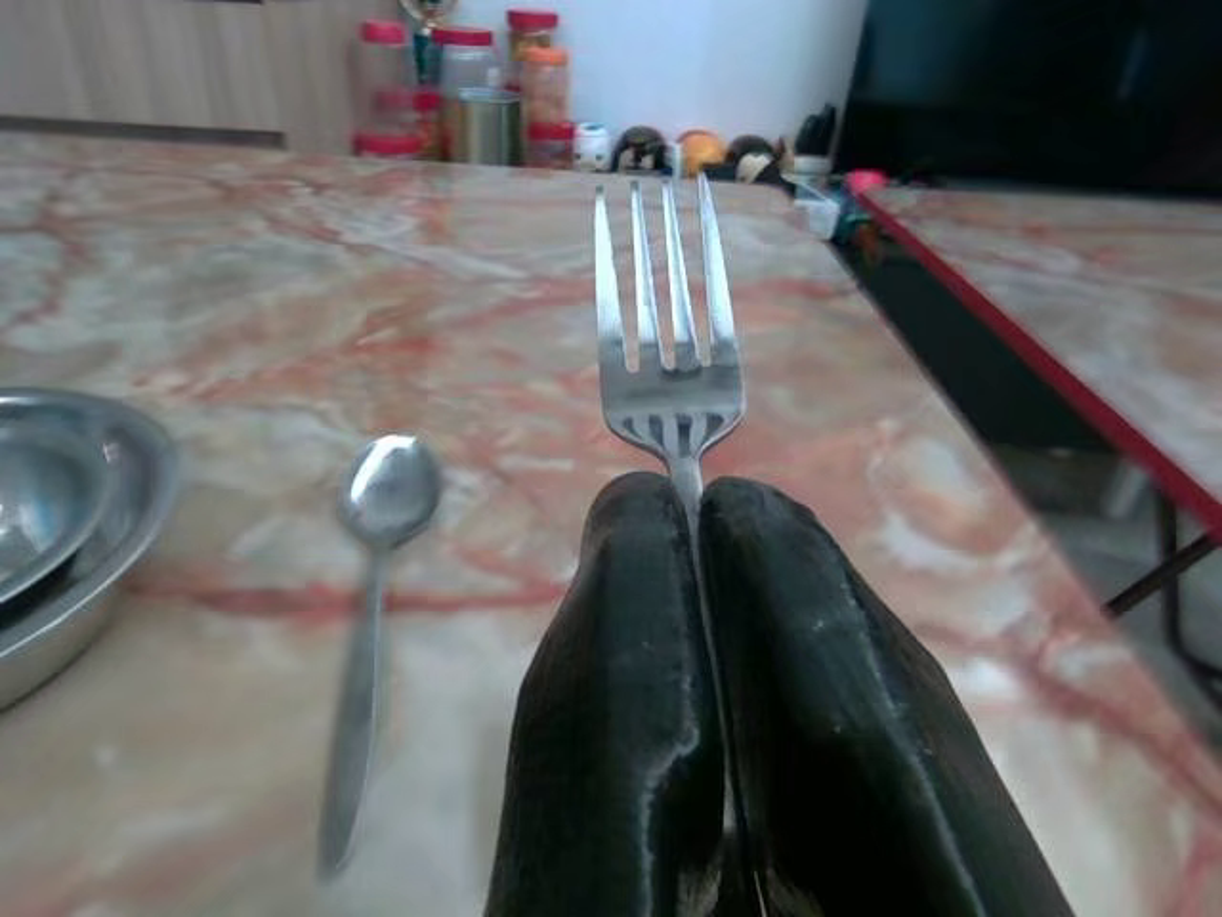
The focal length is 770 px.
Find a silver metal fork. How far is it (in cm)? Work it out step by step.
Location: (673, 409)
Opposite edges: (599, 369), (738, 353)
Size in the image = √((738 − 599)² + (369 − 353)²) = 140 px
Real size ≈ 2.4 cm
Depth = focal length × real size ÷ size in the image = 770 × 2.4 ÷ 140 = 13.2 cm
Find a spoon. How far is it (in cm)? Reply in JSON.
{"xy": [392, 491], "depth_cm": 31.3}
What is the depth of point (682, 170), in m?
1.41
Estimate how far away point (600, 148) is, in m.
1.42
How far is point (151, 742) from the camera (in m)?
0.22
